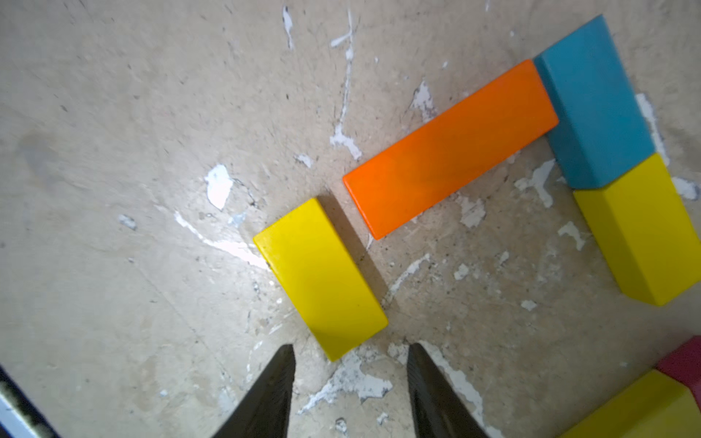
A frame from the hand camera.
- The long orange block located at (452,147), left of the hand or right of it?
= right
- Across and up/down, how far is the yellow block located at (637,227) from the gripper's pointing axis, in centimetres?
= right by 12.6 / up by 3.6
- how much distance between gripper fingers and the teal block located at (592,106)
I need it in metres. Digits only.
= 0.138
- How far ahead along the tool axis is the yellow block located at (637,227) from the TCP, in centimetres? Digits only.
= 3.3
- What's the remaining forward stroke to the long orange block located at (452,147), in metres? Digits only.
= 0.039
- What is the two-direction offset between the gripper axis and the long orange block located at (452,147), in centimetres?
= right by 4.1 / up by 6.7
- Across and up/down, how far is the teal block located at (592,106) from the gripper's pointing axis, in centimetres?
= right by 10.0 / up by 8.1
